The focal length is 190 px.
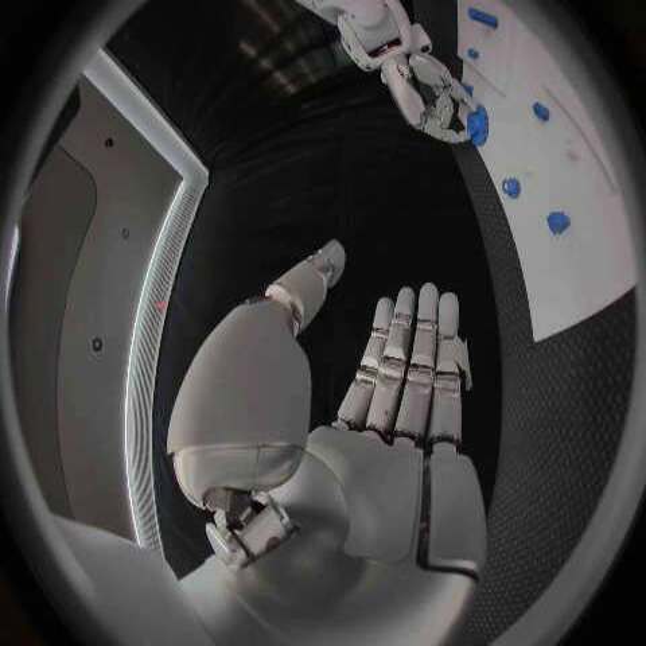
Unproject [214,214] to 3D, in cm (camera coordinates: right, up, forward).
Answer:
(-84.7, 65.9, 114.6)

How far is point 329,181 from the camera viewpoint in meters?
0.83

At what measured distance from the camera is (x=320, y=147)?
919 mm

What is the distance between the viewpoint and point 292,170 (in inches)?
37.50

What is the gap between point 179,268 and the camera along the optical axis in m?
1.18

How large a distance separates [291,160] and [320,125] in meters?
0.32

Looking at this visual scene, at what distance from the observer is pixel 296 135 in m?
1.04

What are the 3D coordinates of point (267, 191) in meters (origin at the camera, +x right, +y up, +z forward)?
(-0.363, 0.646, 0.983)

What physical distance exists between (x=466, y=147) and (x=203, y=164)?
1.94m

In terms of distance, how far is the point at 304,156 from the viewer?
3.101 feet

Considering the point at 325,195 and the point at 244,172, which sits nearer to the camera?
the point at 325,195

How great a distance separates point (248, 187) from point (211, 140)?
0.70m

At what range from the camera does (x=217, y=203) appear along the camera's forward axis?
1173 mm

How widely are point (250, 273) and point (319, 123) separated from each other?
0.99 m

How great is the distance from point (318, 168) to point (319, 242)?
427mm

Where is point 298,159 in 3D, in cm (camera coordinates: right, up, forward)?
(-17.6, 81.5, 96.1)

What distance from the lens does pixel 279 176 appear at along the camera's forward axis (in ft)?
3.22

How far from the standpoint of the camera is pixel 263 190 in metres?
1.00

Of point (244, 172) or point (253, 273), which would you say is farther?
point (244, 172)

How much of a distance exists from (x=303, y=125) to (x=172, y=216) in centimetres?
118.1
